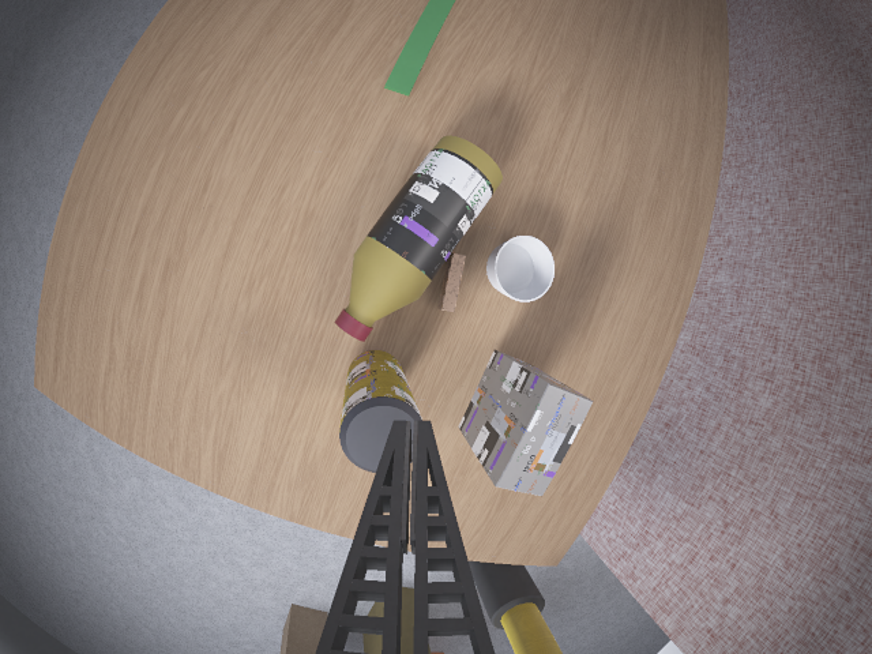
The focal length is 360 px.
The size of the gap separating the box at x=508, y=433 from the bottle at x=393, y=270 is 3.8 inches.
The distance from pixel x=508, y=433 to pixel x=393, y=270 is 6.0 inches.
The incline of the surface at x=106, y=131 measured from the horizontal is 0°.
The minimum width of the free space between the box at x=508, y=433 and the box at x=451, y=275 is 2.4 inches.
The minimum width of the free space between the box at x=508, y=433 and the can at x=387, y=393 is 2.9 inches.
